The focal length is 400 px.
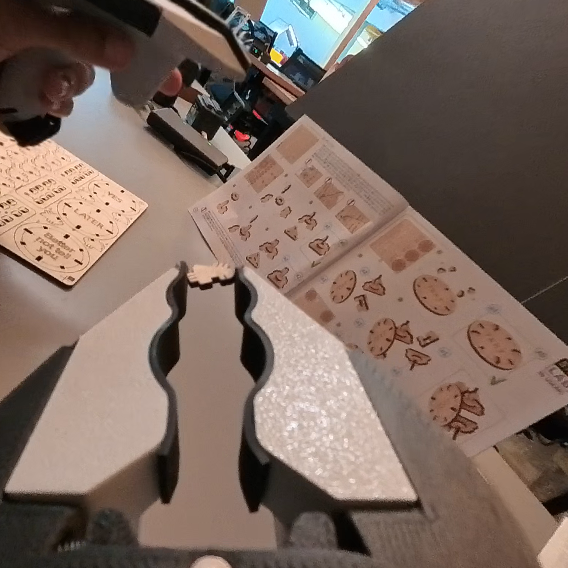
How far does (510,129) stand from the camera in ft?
1.299

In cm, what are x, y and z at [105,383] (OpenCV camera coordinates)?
(-3.7, 2.1, 7.7)

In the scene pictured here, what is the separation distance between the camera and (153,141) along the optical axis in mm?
574

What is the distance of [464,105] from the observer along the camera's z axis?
422 mm

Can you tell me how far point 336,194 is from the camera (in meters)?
0.406

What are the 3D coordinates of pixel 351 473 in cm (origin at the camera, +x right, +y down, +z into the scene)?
(1.1, 3.2, 6.8)

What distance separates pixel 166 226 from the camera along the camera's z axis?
16.21 inches

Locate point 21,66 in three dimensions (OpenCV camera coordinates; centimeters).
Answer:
(-14.8, -12.2, 21.0)

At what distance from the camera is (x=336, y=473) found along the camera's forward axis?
0.223 feet

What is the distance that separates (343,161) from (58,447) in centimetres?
39.7

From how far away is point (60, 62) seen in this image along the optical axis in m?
0.216

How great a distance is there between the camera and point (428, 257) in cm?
35.1

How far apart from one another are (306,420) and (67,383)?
0.049m

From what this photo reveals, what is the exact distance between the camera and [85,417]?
0.228ft
